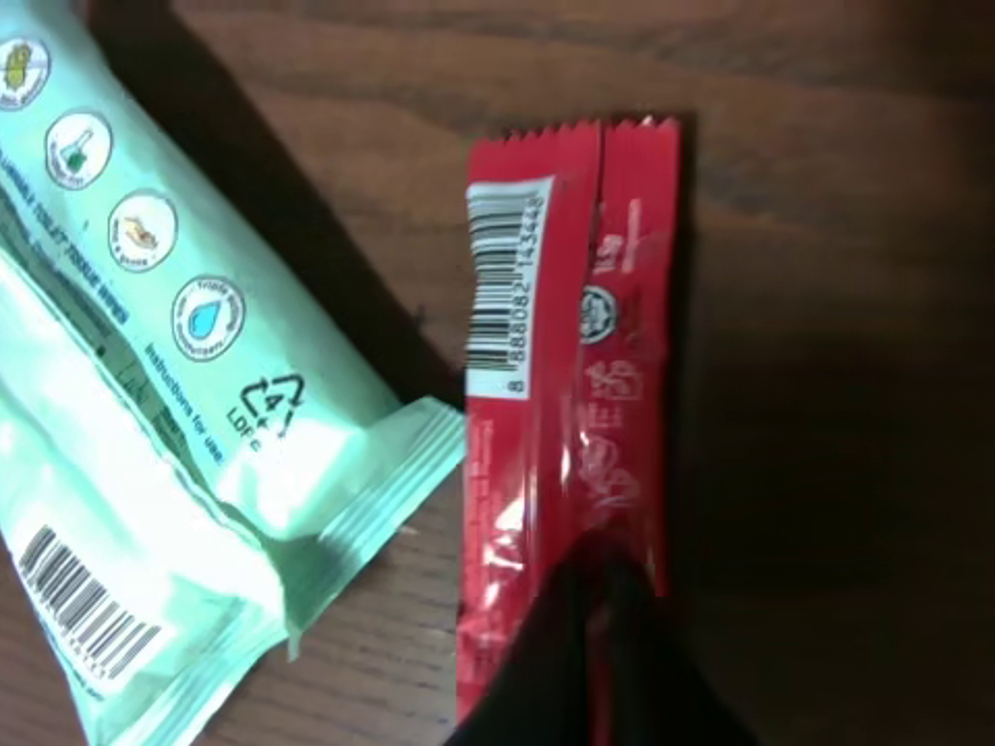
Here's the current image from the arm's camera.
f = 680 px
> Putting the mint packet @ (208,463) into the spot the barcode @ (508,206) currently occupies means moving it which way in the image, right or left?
right
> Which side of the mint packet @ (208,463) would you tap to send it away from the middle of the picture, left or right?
right
